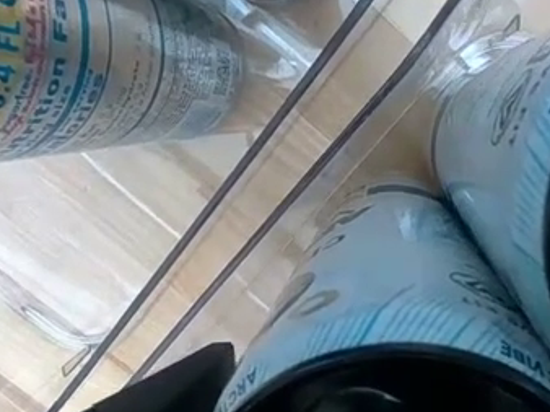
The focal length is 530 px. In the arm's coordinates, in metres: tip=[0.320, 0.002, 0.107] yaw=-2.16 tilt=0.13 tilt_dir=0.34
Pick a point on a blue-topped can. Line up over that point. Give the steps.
Blue-topped can: pixel (2, 65)
Where the gripper would land: (406, 354)
Gap right in the image ≈ -0.065 m
Gap up in the image ≈ 0.055 m
Image right, in the arm's axes = (cos(yaw), sin(yaw)) = (cos(-2.16), sin(-2.16)) = (-0.556, -0.831)
Image up, in the arm's axes = (-sin(yaw), cos(yaw)) = (0.831, -0.556)
Move = gap right * image right + gap up * image up = -0.065 * (-0.556, -0.831) + 0.055 * (0.831, -0.556) = (0.082, 0.023) m
Goal = tip + move = (0.320, 0.002) + (0.082, 0.023) = (0.402, 0.025) m
Length of the move = sqrt(0.082^2 + 0.023^2) = 0.085 m
Lined up before moving (within 0.02 m)? 0.085 >= 0.02, so no
